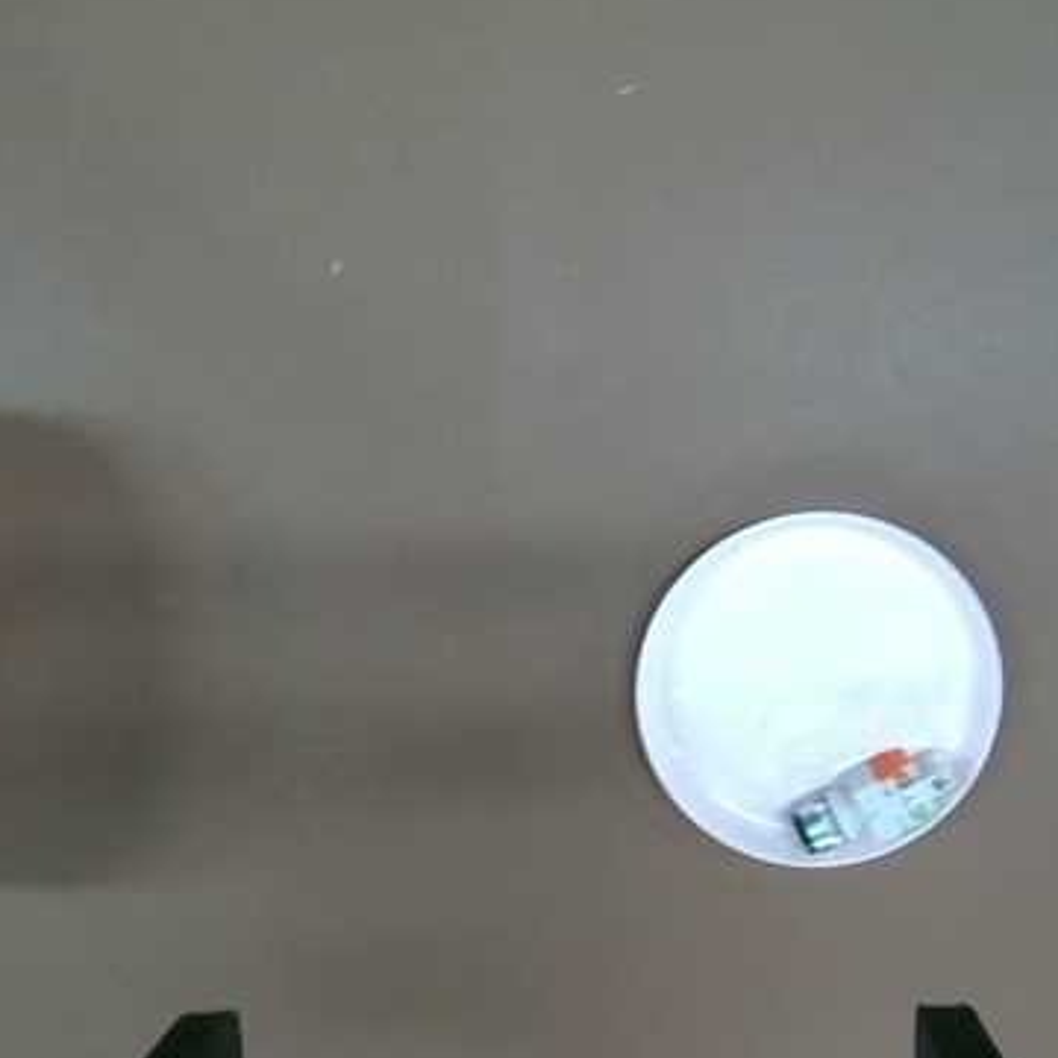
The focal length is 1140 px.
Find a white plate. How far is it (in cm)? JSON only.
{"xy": [821, 642], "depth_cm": 58.7}
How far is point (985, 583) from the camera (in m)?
0.582
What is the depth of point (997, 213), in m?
0.553
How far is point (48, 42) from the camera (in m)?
0.552
